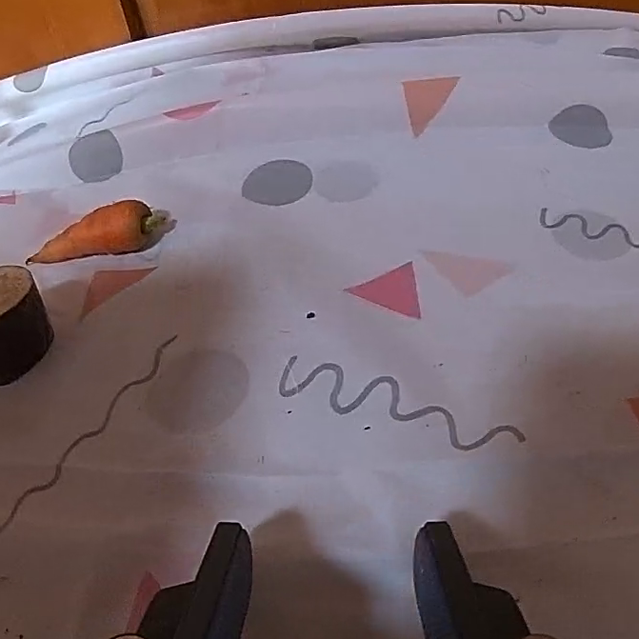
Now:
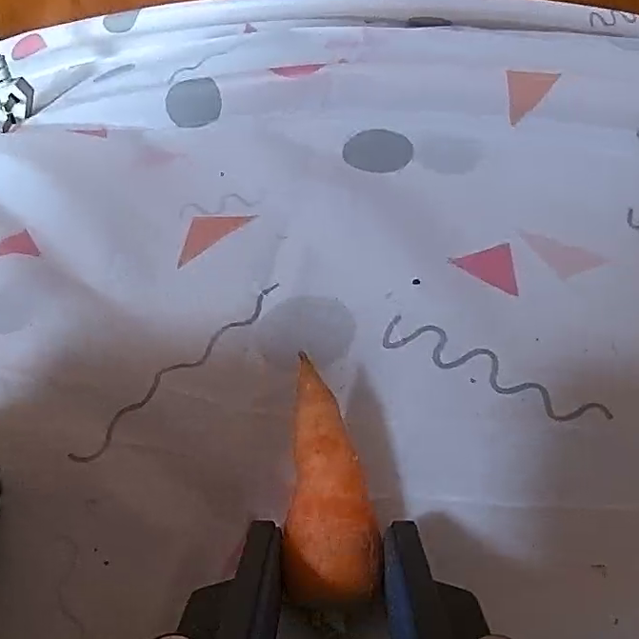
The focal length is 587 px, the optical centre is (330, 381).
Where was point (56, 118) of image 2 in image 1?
out of view
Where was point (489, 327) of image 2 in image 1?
[389, 357]
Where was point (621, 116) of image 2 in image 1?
[530, 112]
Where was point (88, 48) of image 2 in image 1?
[1, 110]
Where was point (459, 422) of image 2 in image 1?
[357, 465]
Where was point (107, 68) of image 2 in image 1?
[20, 129]
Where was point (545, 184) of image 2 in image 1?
[450, 195]
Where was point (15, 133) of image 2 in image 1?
out of view
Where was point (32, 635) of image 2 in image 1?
out of view
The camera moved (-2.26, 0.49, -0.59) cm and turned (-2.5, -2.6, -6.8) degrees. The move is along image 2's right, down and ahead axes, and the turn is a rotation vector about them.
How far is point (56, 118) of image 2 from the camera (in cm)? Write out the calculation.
Same point in image 1: out of view, so can't triangulate
Depth by eye ≈ 28.6 cm
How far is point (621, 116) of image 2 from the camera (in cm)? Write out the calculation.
Same point in image 1: (530, 112)
Lens distortion: too large to triangulate
Depth by eye ≈ 23.3 cm
